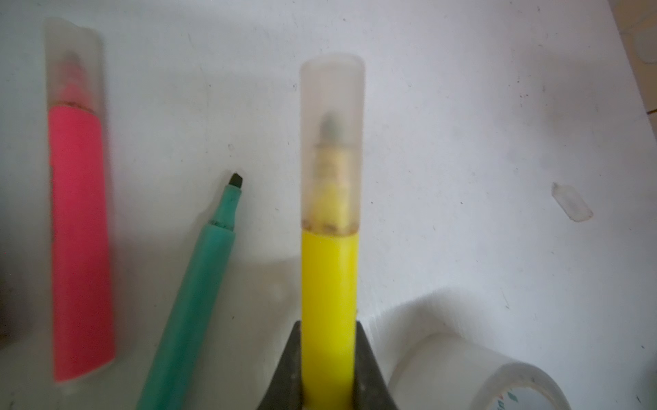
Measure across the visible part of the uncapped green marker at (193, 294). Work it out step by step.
Physical span ~ 1.6 cm
Edges: (179, 289), (215, 302)
Span in the image = sqrt((215 - 179)**2 + (302 - 289)**2) = 38 px
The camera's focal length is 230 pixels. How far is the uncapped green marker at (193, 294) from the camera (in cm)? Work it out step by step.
Distance from the camera = focal length * physical span / span in the image = 230 * 1.6 / 38 = 9.7 cm
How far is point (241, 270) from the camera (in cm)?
11.3
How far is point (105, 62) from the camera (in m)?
0.106
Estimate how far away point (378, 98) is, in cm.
16.2
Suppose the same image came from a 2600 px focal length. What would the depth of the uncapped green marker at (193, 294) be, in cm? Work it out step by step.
Distance from the camera = focal length * physical span / span in the image = 2600 * 1.6 / 38 = 109.5 cm
